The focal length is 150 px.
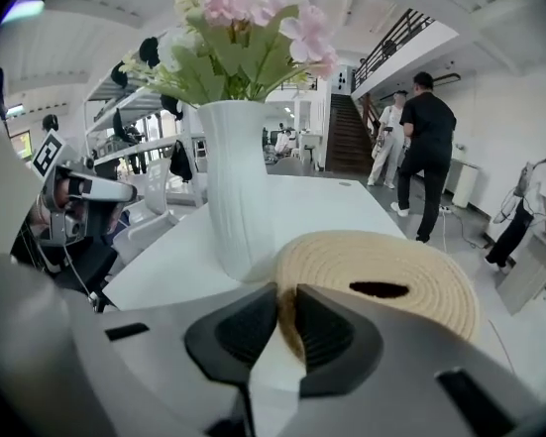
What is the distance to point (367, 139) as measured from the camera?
3073 mm

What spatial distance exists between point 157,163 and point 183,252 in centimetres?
94.6

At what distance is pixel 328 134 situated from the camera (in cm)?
259.2

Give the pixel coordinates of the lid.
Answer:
[402, 265]

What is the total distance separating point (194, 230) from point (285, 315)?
331 millimetres

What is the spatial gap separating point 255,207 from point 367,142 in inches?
165.83

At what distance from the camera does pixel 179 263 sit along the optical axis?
0.265m

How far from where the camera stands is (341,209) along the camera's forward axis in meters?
0.428

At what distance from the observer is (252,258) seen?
199 mm

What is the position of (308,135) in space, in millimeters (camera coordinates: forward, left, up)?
(2747, -708, 1714)

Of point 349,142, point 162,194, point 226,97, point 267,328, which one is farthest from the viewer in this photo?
point 349,142

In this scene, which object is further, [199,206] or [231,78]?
[199,206]

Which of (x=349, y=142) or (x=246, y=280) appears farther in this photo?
(x=349, y=142)

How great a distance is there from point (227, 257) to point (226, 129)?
165 mm

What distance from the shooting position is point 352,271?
136mm

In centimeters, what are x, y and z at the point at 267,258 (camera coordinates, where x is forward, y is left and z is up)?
(20.9, 0.9, -5.6)

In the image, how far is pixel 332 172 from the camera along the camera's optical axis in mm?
3013

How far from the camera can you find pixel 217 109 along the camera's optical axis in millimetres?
116
